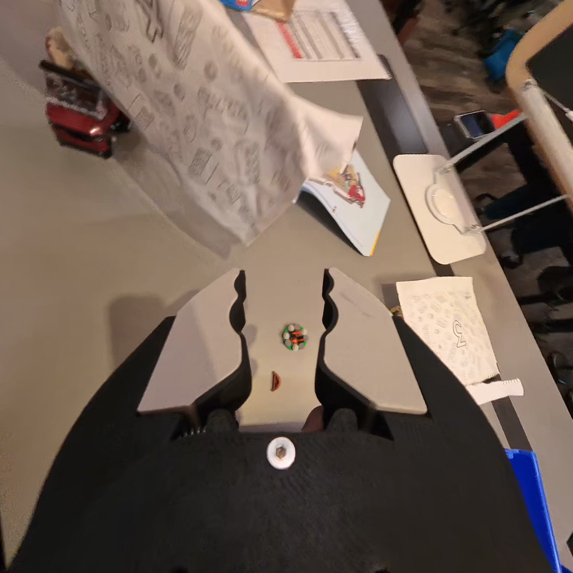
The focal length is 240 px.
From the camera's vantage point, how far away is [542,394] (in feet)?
1.43

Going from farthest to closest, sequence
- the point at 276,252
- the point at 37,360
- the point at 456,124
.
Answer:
the point at 456,124 → the point at 276,252 → the point at 37,360

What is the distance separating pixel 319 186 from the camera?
0.32 meters

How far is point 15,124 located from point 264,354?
0.36 m

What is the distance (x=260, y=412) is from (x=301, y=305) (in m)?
0.14

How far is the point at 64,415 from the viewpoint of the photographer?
8.32 inches

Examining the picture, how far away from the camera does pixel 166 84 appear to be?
0.506ft

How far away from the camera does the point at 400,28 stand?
1.94 meters

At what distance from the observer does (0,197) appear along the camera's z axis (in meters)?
0.23

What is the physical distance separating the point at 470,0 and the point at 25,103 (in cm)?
536.7

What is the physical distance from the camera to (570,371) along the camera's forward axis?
1901mm

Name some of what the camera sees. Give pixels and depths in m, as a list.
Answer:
- dark red toy vehicle [80, 121]: 0.243 m
- loose torn strip [496, 392]: 0.363 m

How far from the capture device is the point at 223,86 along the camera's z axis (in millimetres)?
141

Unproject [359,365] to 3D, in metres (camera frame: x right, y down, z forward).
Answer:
(0.022, 0.024, 0.073)

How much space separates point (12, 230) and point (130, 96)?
7.19 inches

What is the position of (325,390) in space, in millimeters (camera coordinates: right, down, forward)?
(12, 32, 74)

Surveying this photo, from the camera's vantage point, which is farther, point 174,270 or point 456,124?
point 456,124

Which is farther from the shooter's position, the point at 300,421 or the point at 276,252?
the point at 276,252
